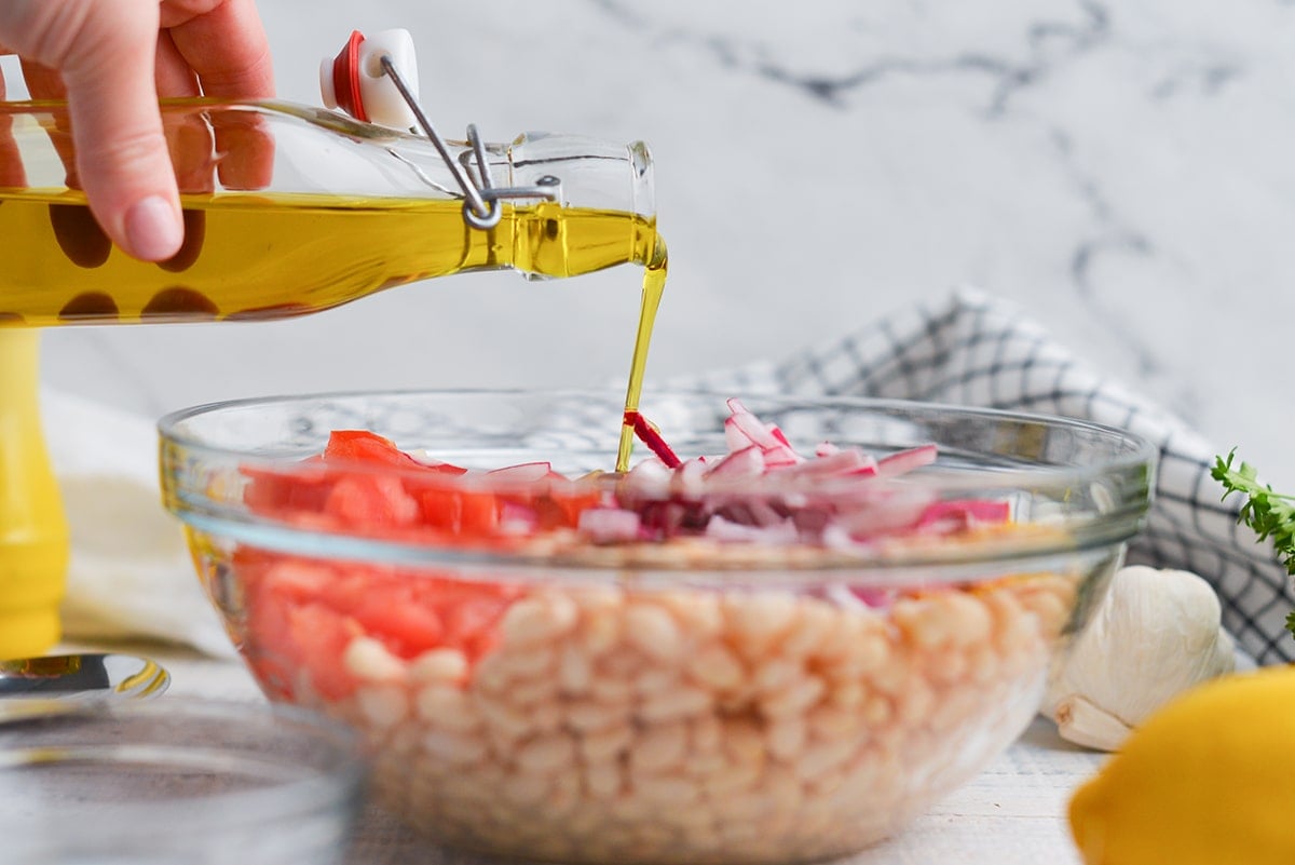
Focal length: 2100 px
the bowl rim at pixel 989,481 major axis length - 21 centimetres
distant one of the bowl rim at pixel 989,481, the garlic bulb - The garlic bulb
